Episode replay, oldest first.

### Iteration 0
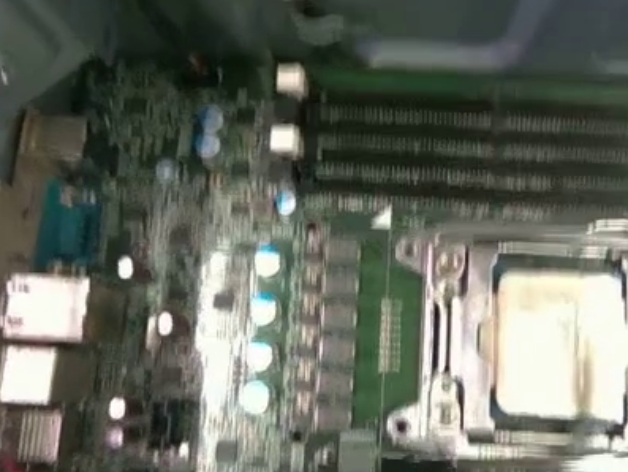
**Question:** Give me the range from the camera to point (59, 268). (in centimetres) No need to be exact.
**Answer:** I'd estimate 21 cm.

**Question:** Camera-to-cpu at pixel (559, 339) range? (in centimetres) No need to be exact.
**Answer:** The cpu at pixel (559, 339) sits about 19 cm away.


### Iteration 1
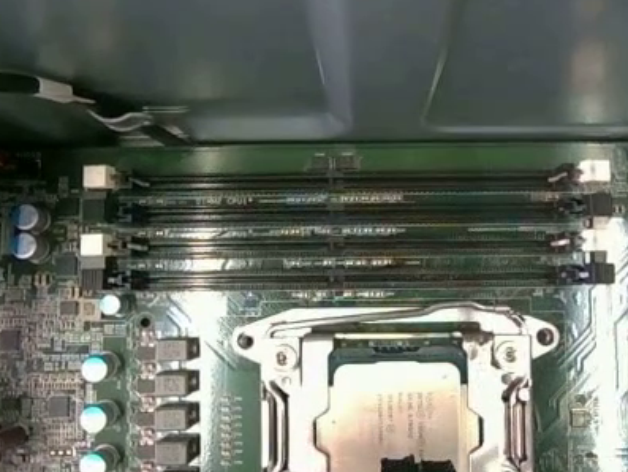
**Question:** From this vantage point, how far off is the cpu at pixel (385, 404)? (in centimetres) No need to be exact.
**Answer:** Maybe 19 cm.

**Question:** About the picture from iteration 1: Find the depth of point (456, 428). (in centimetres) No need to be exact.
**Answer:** Estimated at 19 cm.

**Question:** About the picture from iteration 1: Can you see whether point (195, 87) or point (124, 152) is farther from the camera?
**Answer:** The farther one is point (124, 152).

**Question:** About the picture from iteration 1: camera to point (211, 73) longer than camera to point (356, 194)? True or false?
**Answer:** False

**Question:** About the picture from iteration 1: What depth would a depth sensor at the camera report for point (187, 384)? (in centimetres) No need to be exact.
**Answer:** 20 cm from the camera.

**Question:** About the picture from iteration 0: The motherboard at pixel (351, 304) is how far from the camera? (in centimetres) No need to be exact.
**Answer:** The camera is 20 cm from the motherboard at pixel (351, 304).

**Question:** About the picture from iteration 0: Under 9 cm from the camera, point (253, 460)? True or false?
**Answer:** False

